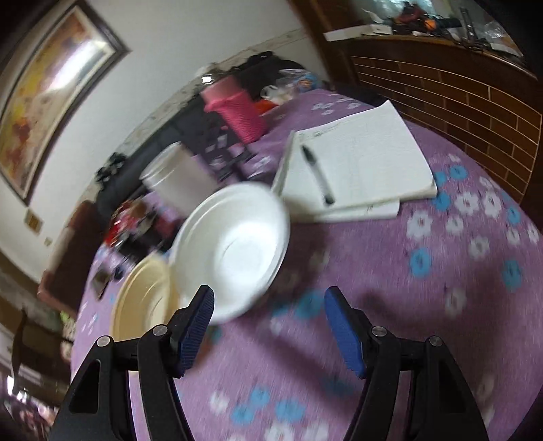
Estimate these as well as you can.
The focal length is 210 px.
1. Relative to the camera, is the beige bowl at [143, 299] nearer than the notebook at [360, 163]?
no
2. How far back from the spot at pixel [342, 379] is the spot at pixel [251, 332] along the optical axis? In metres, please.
around 0.055 meters
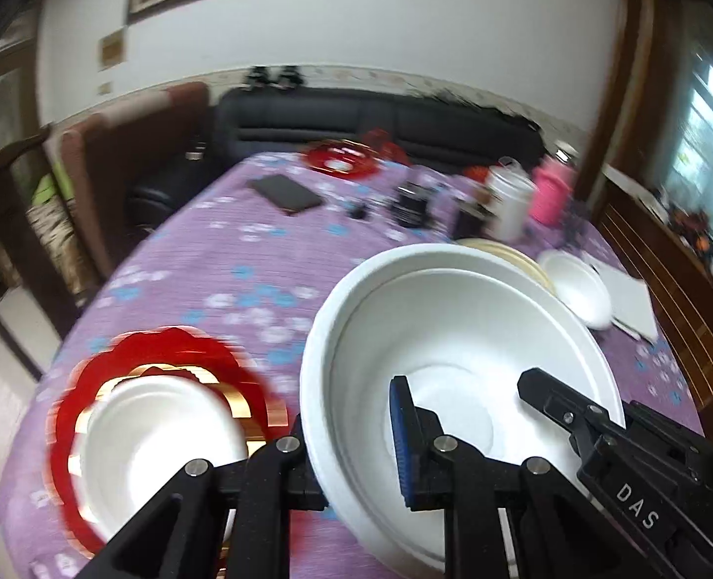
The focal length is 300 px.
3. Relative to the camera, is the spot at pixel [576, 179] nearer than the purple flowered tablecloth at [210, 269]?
no
